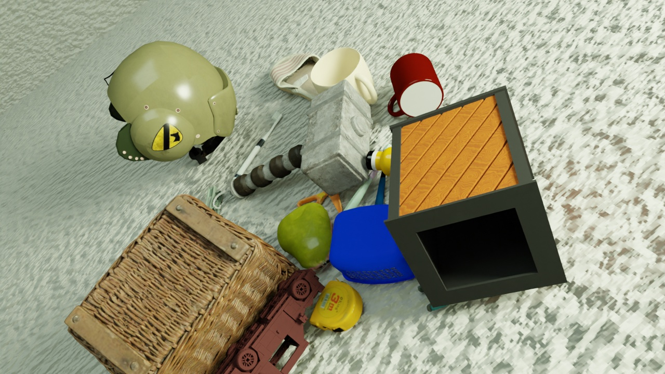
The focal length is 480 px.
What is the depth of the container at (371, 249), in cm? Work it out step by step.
Endpoints: (329, 259), (405, 259)
Physical size ≈ 9.8 cm
Size in pixels = 405 - 329 = 76 px
Distance from the camera = focal length · physical size / size in pixels = 480 · 9.8 / 76 = 61.9 cm
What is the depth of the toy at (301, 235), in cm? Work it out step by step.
Endpoints: (309, 202), (309, 268)
Physical size ≈ 9.6 cm
Size in pixels = 268 - 202 = 66 px
Distance from the camera = focal length · physical size / size in pixels = 480 · 9.6 / 66 = 69.8 cm
